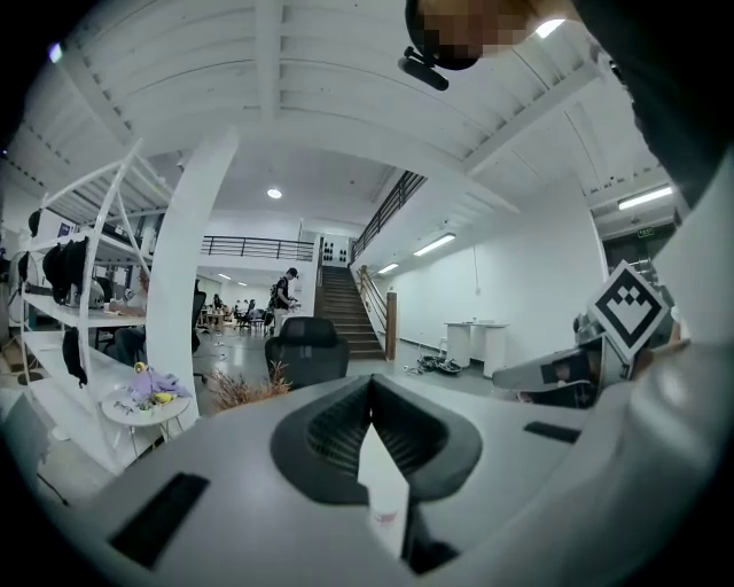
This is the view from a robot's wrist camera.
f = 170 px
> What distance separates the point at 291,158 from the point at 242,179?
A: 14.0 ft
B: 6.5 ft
B
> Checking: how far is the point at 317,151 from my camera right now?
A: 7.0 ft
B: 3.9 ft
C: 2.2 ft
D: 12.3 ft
D
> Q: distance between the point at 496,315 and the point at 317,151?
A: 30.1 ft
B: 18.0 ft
B
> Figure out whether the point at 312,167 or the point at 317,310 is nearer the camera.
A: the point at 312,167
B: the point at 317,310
B
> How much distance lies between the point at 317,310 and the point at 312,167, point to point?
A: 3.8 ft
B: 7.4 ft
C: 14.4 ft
C
